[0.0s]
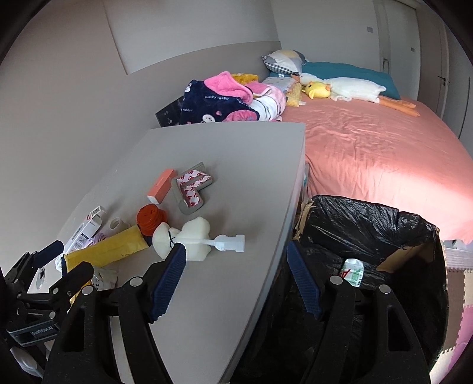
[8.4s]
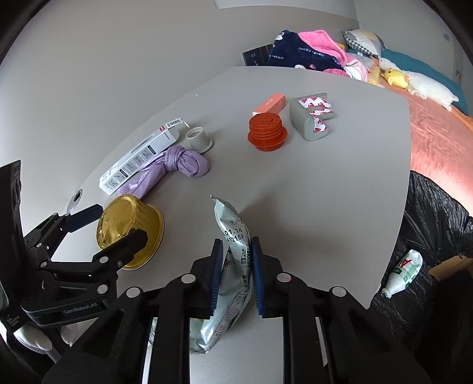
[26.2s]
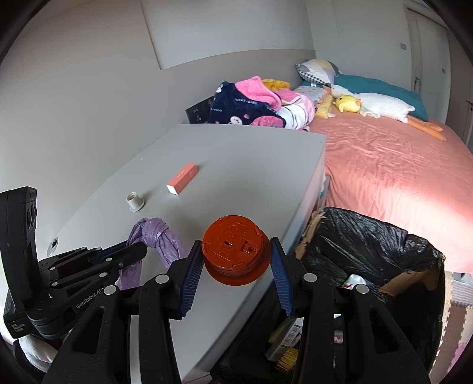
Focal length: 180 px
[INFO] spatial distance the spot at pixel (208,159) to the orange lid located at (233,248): 29.6 cm.
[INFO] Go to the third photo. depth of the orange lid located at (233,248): 9.9 cm.
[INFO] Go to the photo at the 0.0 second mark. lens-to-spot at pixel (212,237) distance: 21.6 cm.
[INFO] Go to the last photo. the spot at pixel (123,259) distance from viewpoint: 14.1 cm.
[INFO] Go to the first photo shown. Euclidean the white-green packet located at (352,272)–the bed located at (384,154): 64.0 cm.
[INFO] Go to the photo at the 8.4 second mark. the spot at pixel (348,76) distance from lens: 36.2 cm.
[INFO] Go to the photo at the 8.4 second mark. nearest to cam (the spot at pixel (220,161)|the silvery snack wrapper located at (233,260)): The silvery snack wrapper located at (233,260).
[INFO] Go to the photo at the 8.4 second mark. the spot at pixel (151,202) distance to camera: 20.0 cm.
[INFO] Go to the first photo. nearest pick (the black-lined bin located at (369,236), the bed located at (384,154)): The black-lined bin.
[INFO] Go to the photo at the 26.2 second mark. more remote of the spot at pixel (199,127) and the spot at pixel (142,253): The spot at pixel (199,127).
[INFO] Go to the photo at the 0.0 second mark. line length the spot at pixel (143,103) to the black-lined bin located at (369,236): 74.0 cm.
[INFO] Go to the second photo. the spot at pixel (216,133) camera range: 24.6 cm.
